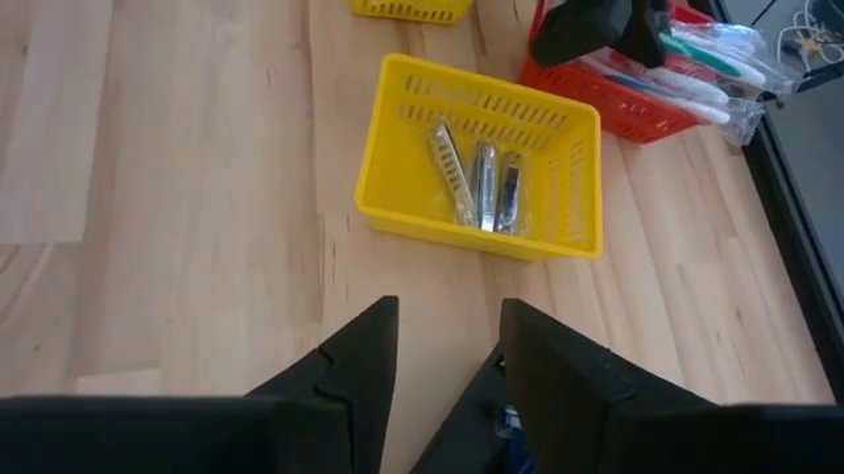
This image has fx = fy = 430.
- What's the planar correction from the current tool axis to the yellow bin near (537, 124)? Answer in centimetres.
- 7.7 cm right and 2.4 cm up.
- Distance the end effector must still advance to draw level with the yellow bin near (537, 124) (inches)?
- Approximately 9.0 in.
